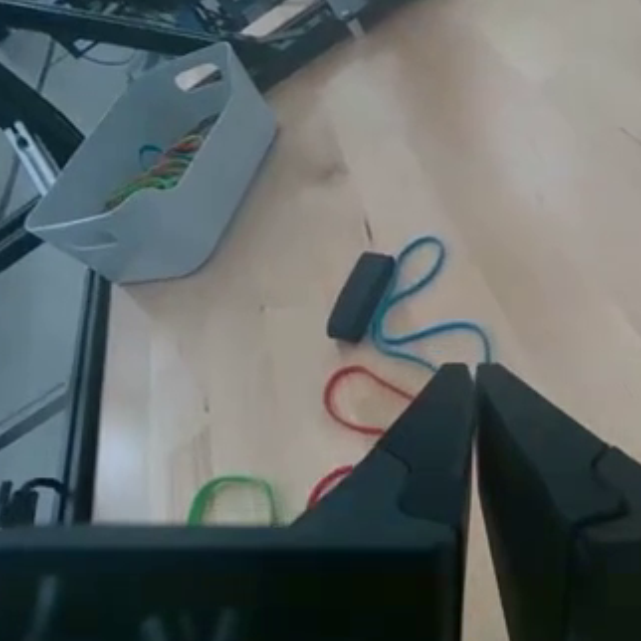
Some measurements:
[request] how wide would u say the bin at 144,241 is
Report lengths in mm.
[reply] 203
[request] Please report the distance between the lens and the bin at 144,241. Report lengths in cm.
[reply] 47.2
